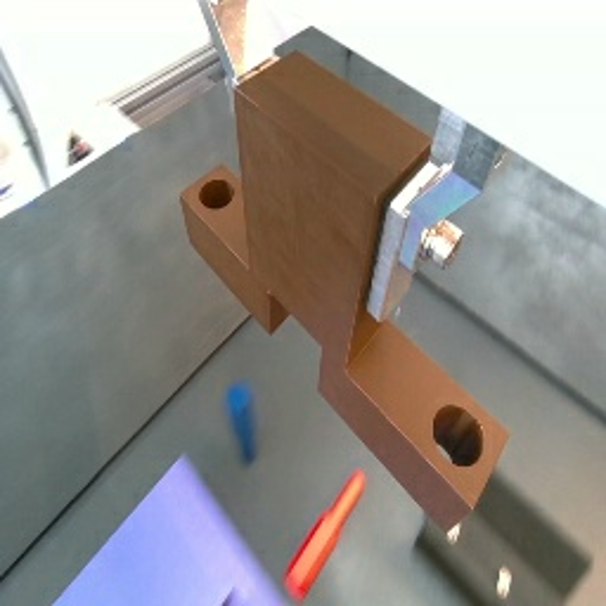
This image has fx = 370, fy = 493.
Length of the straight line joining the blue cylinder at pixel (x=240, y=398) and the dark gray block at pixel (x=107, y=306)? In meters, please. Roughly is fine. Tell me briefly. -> roughly 0.18 meters
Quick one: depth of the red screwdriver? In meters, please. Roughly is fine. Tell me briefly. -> Roughly 0.33 meters.
